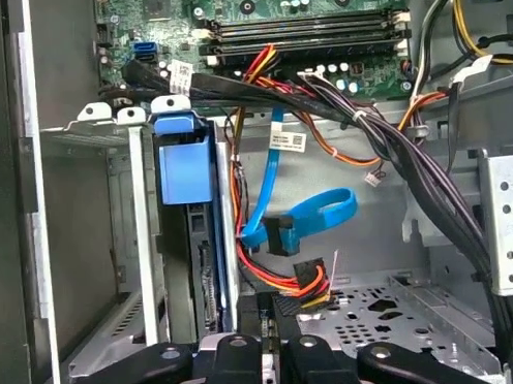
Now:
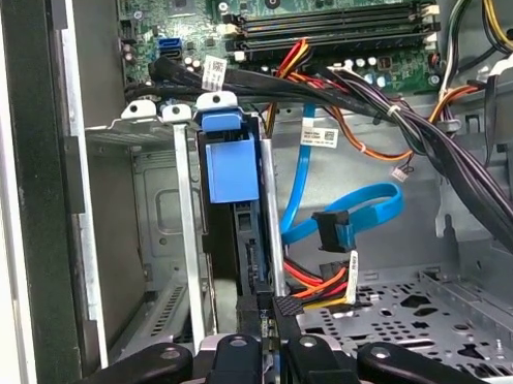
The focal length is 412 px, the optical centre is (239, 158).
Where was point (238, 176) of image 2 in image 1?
[191, 178]
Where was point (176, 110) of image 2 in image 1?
[131, 113]
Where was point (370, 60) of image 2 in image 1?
[342, 66]
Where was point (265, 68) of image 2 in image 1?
[238, 73]
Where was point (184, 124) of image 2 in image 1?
[140, 126]
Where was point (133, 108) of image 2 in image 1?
[89, 111]
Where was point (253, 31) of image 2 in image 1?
[227, 36]
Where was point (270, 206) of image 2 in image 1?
[224, 209]
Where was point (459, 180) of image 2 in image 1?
[418, 185]
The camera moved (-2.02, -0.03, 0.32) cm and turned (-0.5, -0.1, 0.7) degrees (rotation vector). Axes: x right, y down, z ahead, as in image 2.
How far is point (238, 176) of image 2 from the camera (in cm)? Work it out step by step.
Match in image 1: (191, 178)
Lens distortion: small
With the camera's turn undone = (191, 178) rotated by (0.5, 0.1, -0.7) degrees = (192, 175)
Parallax in x = 192 - 238 = -46 px
Pixels from centre = 192 - 239 = -47 px
Depth = (focal length · move right - pixels from centre · move ahead) / parallax = (412 · (-2.02) - (-47) · 0.32) / (-46) = (-832.24 - (-15.04)) / (-46) = -817.2 / (-46) = 17.8 cm
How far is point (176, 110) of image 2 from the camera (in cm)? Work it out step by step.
Match in image 1: (131, 113)
Lens distortion: small
With the camera's turn undone = (131, 113) rotated by (0.5, 0.1, -0.7) degrees = (131, 111)
Parallax in x = 131 - 176 = -45 px
Pixels from centre = 131 - 239 = -108 px
Depth = (focal length · move right - pixels from centre · move ahead) / parallax = (412 · (-2.02) - (-108) · 0.32) / (-45) = (-832.24 - (-34.56)) / (-45) = -797.68 / (-45) = 17.7 cm
